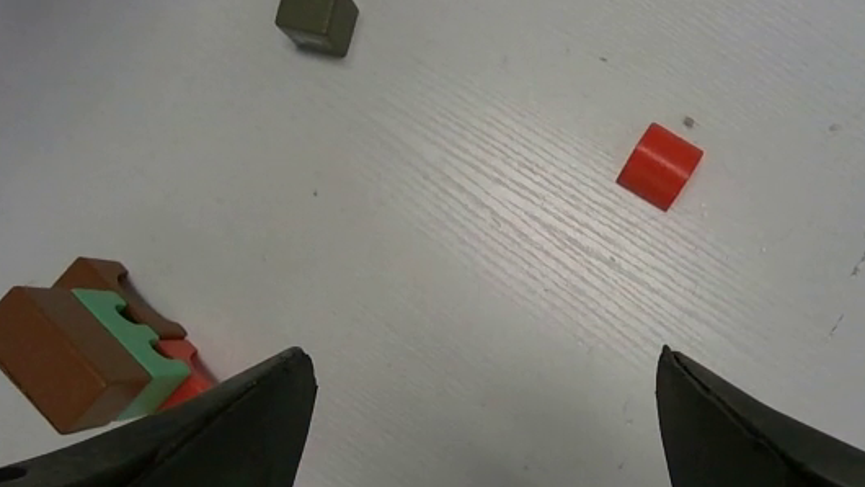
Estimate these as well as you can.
Suppose the dark grey cube located at 317,15 is dragged straight away from the brown block located at 74,370. Which way does it move in the camera's view, right or left? Answer in JSON. -> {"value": "right"}
To pass between the dark grey cube located at 317,15 and the brown block located at 74,370 without going around either, which side of the dark grey cube located at 317,15 should the fingers skim past, left or right? Answer in JSON. -> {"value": "left"}
